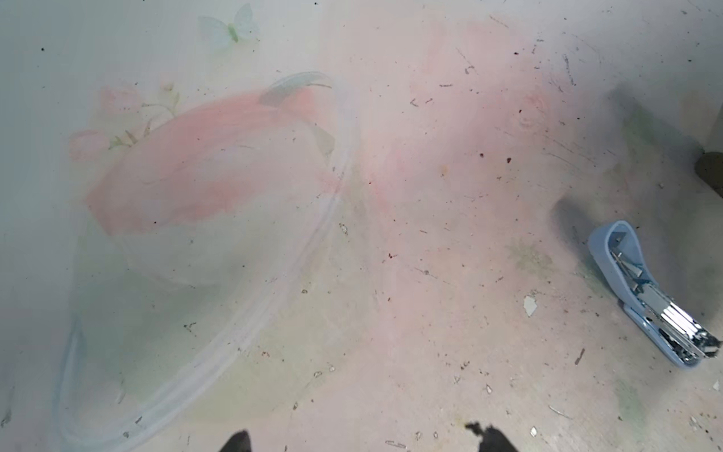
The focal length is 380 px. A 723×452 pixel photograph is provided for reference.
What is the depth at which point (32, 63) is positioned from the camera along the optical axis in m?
0.271

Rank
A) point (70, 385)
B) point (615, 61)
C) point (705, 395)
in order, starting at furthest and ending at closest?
1. point (615, 61)
2. point (705, 395)
3. point (70, 385)

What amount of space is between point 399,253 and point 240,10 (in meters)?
0.216

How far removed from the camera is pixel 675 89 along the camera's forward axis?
1.060 feet

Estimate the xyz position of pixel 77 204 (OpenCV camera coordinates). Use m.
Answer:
(-0.184, -0.013, 0.249)

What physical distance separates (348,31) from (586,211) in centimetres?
22.5

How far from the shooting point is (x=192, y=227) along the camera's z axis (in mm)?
253

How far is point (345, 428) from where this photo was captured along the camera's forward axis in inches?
9.10

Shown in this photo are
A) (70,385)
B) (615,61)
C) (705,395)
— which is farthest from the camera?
(615,61)

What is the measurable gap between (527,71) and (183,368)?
322 mm

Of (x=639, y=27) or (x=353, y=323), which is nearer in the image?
(x=353, y=323)

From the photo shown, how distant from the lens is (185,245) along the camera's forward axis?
0.818ft

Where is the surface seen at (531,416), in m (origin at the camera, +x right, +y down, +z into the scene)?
(0.108, 0.113, 0.243)

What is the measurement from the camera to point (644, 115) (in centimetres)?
31.3

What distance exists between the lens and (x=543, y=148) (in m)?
0.295

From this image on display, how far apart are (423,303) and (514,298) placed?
65 millimetres

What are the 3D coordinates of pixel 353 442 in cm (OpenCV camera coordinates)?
(-0.4, 12.1, 23.0)

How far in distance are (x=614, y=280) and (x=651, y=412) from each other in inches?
3.30

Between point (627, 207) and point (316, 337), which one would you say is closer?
point (316, 337)

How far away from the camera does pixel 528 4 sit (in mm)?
331

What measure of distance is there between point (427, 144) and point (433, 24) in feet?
0.338

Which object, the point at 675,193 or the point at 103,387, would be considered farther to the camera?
the point at 675,193

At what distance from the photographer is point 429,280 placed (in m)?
0.259
